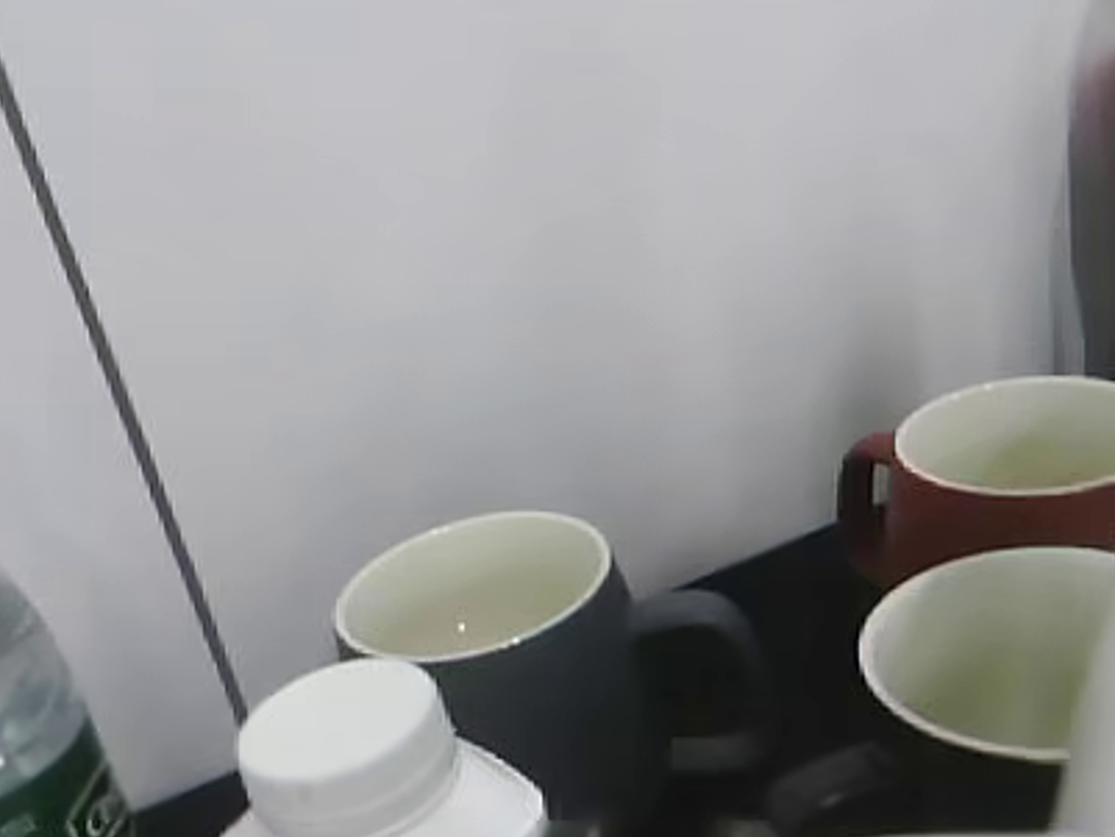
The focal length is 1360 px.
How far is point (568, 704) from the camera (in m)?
0.35
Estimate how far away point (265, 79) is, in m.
0.39
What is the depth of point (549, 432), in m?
0.47
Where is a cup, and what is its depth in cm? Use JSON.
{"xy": [510, 610], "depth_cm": 39.1}
